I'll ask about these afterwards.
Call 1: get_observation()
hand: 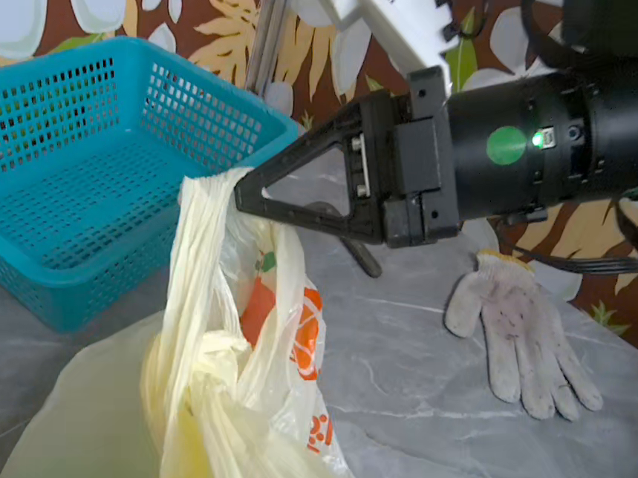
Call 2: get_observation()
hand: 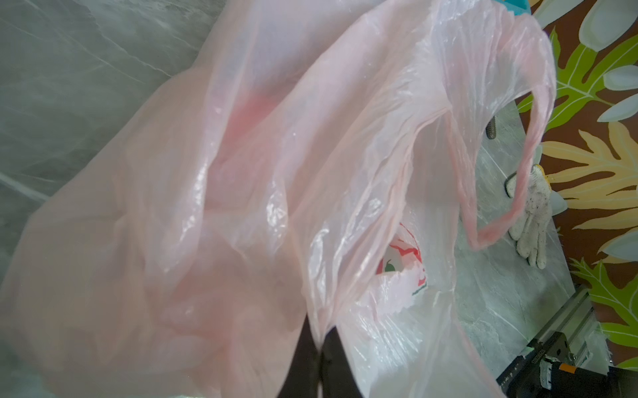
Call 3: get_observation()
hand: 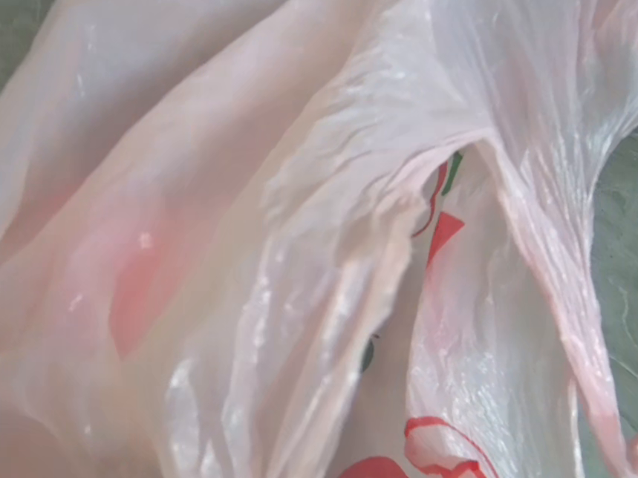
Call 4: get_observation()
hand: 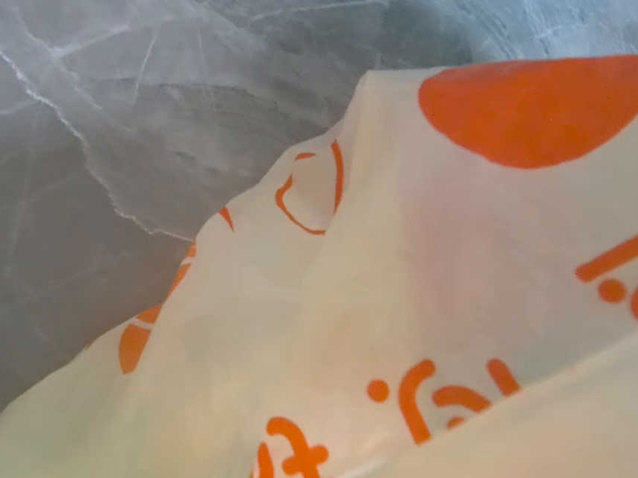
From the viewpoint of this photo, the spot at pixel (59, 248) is 14 cm away.
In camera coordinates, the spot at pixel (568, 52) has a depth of 34 cm.
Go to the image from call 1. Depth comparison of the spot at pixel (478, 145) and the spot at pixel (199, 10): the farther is the spot at pixel (199, 10).
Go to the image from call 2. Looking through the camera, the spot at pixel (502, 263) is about 36 cm away.
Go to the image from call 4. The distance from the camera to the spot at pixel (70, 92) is 15 cm.
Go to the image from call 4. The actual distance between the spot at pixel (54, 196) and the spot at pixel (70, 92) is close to 3 cm.
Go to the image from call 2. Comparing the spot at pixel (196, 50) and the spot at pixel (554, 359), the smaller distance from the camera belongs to the spot at pixel (196, 50).
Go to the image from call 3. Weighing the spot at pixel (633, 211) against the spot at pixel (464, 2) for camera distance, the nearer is the spot at pixel (464, 2).
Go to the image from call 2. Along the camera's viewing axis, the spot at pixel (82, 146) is 15 cm out.
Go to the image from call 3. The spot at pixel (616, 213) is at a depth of 42 cm.
